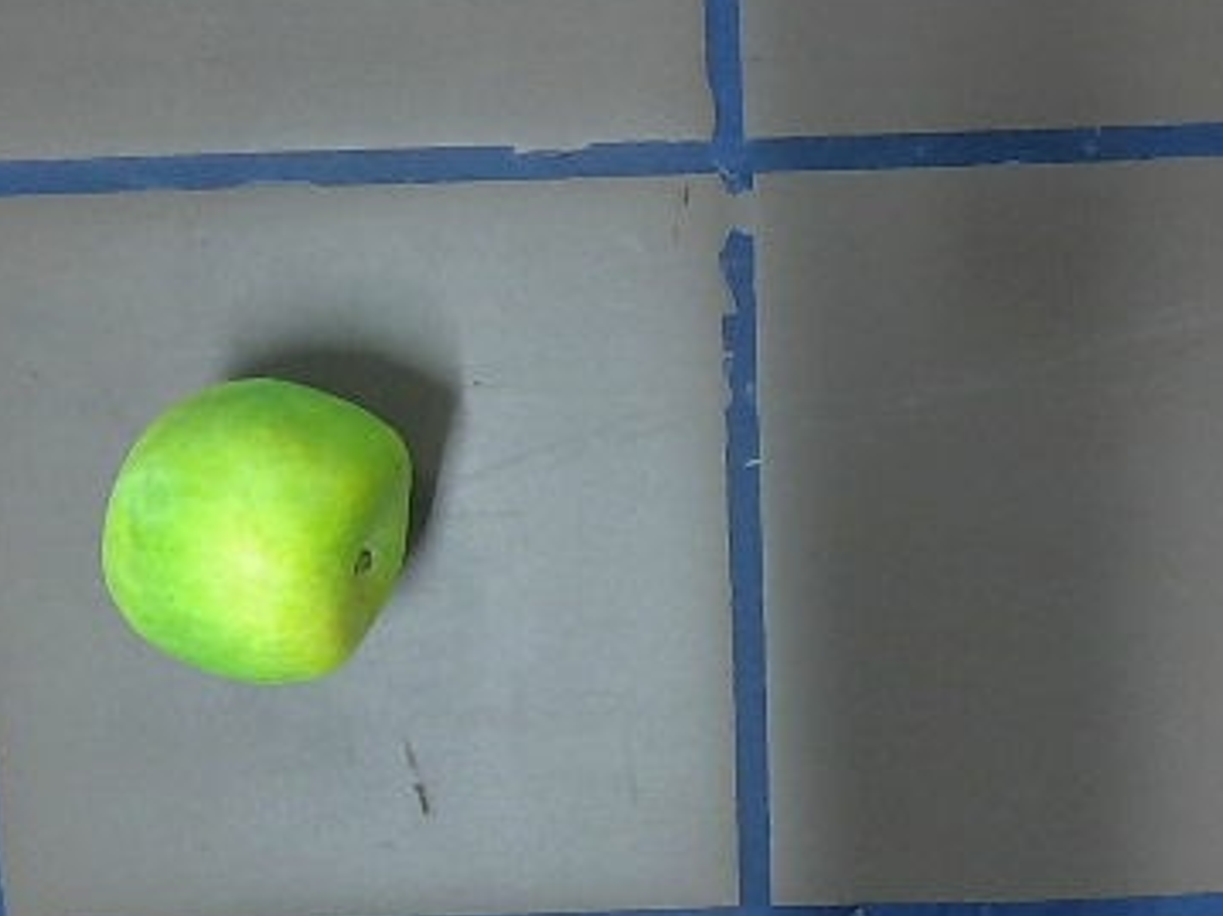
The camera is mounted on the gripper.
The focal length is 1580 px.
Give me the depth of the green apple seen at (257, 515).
I'd say 40.2 centimeters.

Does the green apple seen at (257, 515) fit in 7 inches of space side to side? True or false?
True.

